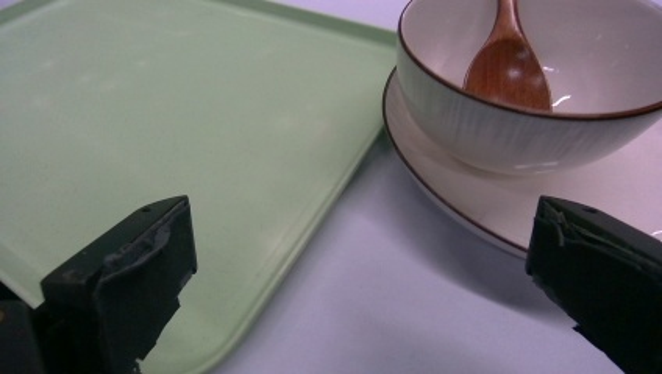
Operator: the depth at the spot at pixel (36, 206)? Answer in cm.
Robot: It's 18.9 centimetres away.
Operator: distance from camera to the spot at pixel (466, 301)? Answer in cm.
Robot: Roughly 15.0 centimetres.
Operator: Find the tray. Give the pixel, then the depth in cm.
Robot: (178, 100), 23.8 centimetres
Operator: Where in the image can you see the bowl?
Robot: (498, 123)
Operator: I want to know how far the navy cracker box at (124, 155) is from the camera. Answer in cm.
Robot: The camera can't see the navy cracker box from here.
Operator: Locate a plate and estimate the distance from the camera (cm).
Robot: (469, 203), 17.2 centimetres
